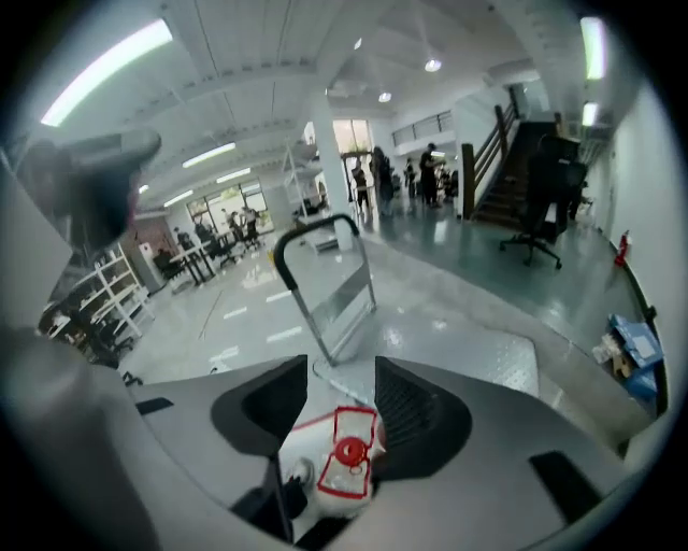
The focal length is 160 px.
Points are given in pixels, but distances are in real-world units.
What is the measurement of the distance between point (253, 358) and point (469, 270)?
1822 millimetres

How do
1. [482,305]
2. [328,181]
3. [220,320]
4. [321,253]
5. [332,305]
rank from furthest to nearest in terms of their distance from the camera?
[321,253]
[328,181]
[220,320]
[482,305]
[332,305]

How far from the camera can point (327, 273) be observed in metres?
2.125

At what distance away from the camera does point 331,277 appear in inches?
80.23

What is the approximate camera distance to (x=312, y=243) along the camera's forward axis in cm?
285.4

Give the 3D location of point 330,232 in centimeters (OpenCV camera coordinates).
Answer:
(-26.7, -93.4, 329.7)

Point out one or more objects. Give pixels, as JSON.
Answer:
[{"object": "round red cap", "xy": [347, 451]}]

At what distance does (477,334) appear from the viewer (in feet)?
2.333

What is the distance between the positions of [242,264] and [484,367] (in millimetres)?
4122

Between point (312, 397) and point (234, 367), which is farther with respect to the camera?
point (234, 367)

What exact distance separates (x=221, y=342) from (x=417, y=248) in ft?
7.234

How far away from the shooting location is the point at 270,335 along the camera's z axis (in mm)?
1298

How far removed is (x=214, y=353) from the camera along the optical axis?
116.7cm

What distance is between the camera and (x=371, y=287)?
3.272ft

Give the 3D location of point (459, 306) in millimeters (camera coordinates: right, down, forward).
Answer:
(907, 220, 1107)

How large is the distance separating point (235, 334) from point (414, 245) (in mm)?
2075

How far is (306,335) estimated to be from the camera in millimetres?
1232

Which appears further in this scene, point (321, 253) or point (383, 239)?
point (321, 253)
